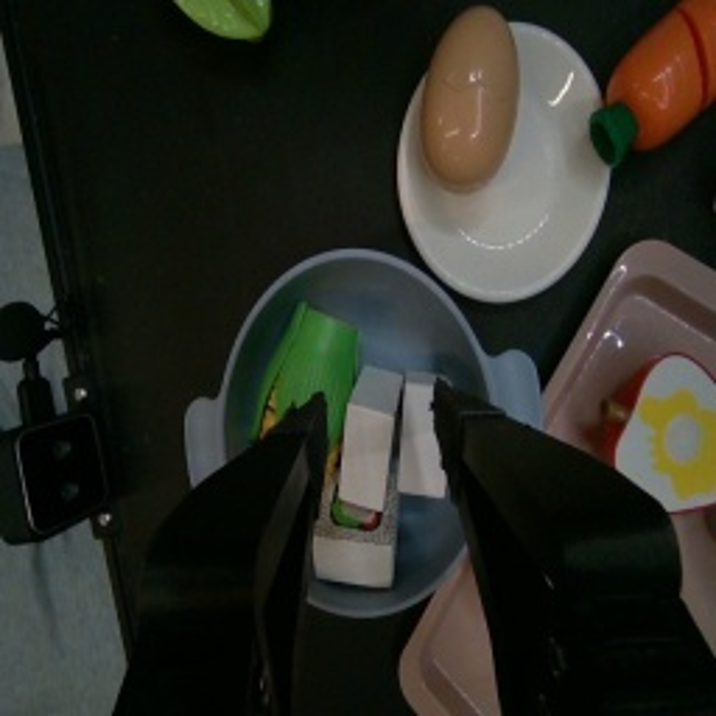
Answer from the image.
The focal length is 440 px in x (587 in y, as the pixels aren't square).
Operator: What's the straight distance from the white plate at (462, 230) over to the surface at (557, 569)? It may not be in the frame, in which case answer "not visible".
Robot: 17.3 centimetres
Operator: Is the bowl at (253, 325) further away from the camera than the surface at (158, 82)? (yes/no)
It may not be in the frame, in which case answer "not visible".
Robot: no
Operator: For this image, is the camera closer to the surface at (622, 208) or not, when compared with the surface at (627, 518)? (yes/no)
Robot: no
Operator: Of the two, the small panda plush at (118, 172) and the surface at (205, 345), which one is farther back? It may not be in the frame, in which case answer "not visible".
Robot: not visible
